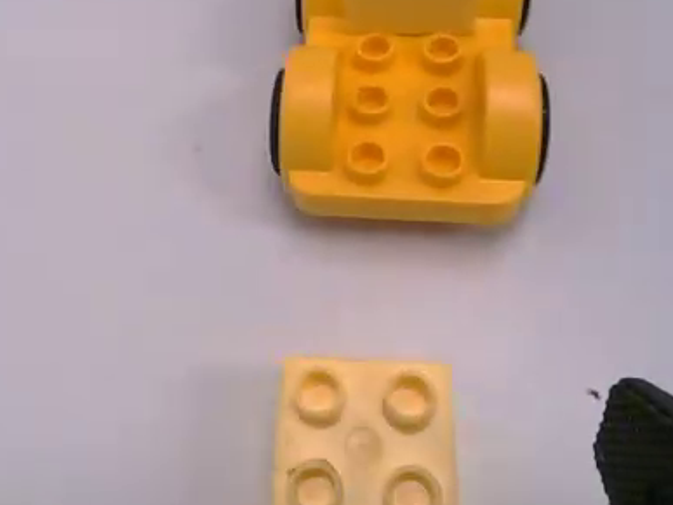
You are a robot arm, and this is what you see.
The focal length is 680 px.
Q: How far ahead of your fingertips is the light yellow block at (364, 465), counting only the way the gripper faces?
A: roughly 12 mm
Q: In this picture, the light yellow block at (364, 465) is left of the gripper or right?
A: right
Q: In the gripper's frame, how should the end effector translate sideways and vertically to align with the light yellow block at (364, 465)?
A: right 15 mm, down 23 mm
